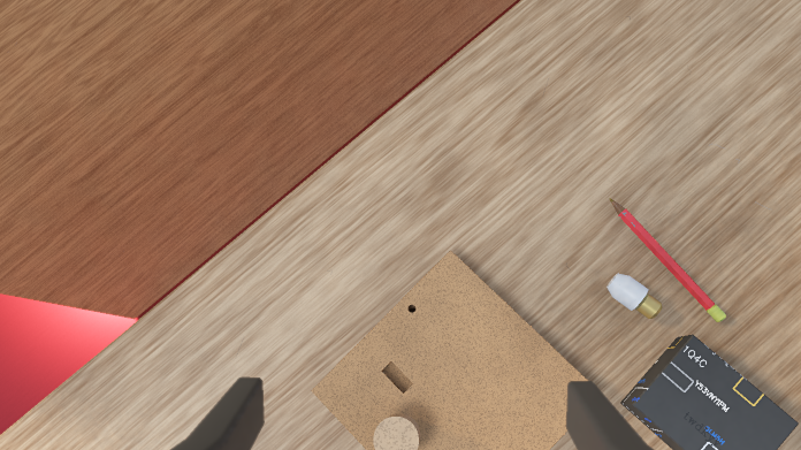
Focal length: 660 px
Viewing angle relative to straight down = 13°
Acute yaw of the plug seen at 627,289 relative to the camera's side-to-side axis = 38°
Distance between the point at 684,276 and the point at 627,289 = 4.3 cm
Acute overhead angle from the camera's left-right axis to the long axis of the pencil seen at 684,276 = 51°
